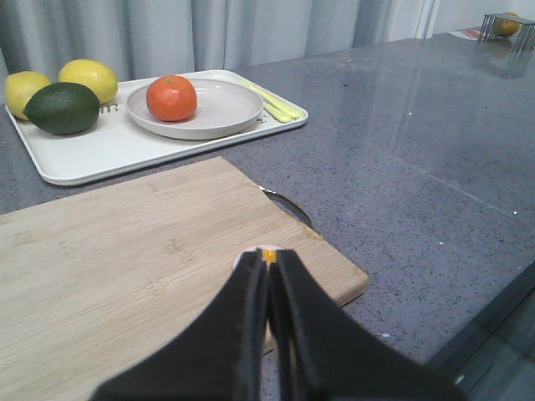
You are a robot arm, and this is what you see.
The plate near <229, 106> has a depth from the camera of twenty-six inches.
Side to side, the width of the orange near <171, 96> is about three inches.
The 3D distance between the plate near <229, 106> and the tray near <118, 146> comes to eight inches.
